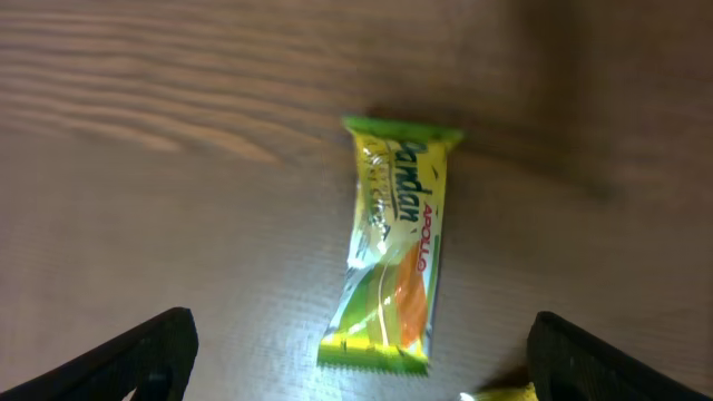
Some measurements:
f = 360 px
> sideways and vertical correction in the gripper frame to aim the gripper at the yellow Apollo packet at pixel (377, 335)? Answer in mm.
9 mm right, 59 mm down
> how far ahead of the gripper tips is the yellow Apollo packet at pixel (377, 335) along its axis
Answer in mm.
about 54 mm
